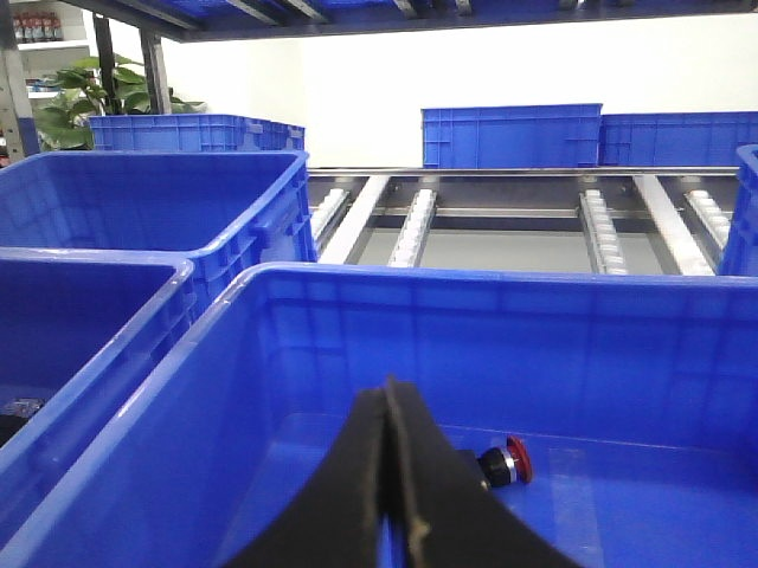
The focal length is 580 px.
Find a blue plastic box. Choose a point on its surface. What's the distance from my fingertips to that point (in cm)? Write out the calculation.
Where the fingertips would meet: at (387, 429), depth ≈ 11.7 cm
Blue plastic box: at (553, 135), depth ≈ 123.8 cm
Ahead = object depth − fingertip depth = 123.8 − 11.7 = 112.1 cm
Right of the fingertips ≈ 36.1 cm
Down from the fingertips ≈ -32.1 cm
Distance = √(ahead² + right² + down²) = √(112.1² + 36.1² + (-32.1)²) = 122.1 cm
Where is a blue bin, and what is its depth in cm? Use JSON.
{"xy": [624, 378], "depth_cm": 45.2}
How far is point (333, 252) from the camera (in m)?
0.81
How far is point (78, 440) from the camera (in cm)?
35.0
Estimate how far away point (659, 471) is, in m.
0.45
